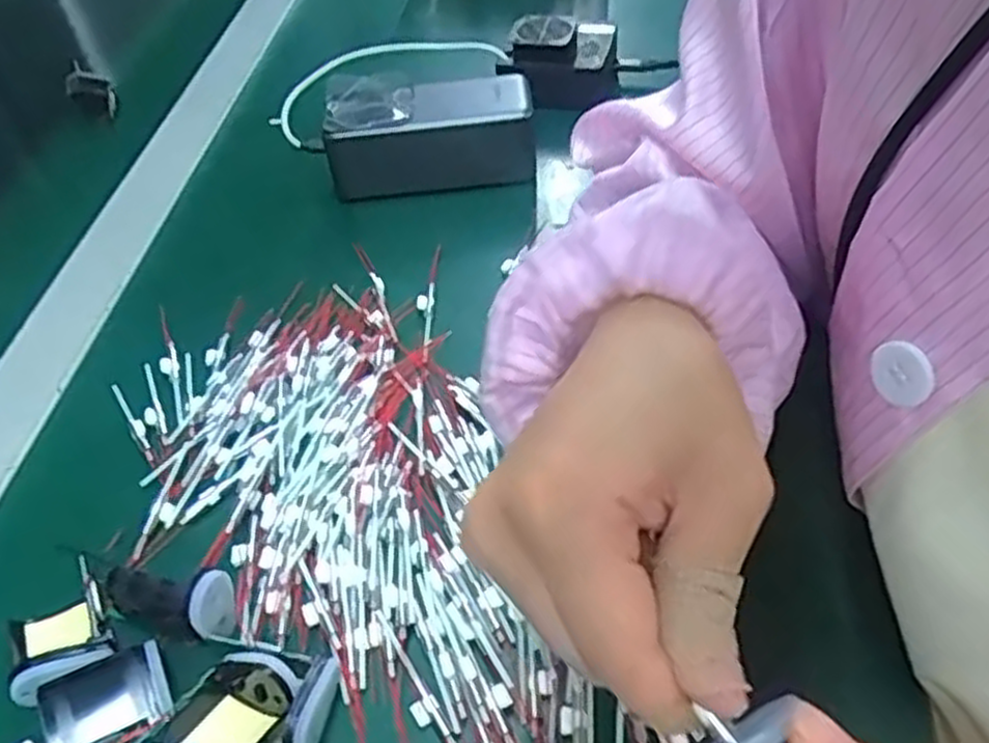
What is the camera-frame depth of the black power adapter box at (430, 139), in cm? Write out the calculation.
Edges: (322, 137), (533, 115)
Actual size across the view ≈ 13.7 cm
Size in the image = sqrt((533 - 322)^2 + (137 - 115)^2) = 212 px
Focal length ≈ 820 px
Depth = focal length * actual size / size in the image = 820 * 13.7 / 212 = 53.0 cm
